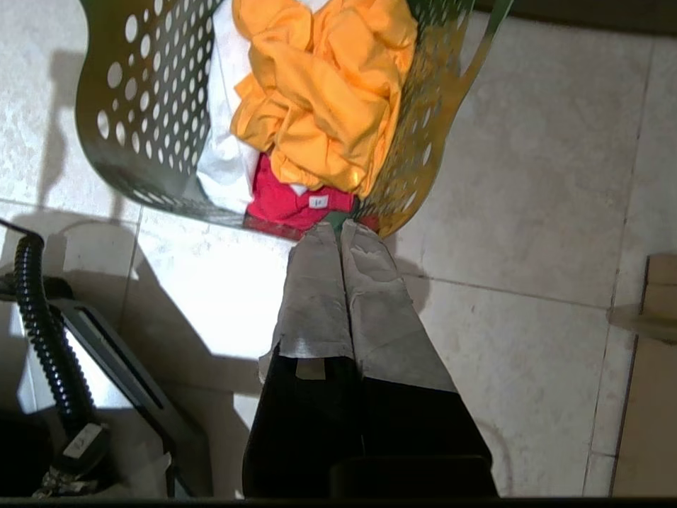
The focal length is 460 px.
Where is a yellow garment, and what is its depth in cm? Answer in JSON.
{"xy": [319, 91], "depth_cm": 46.4}
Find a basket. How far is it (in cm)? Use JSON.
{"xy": [143, 81], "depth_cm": 40.9}
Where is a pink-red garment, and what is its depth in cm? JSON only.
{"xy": [281, 207], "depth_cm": 60.0}
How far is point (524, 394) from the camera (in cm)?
63.9
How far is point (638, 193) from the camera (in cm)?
64.7
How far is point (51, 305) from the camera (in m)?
0.39
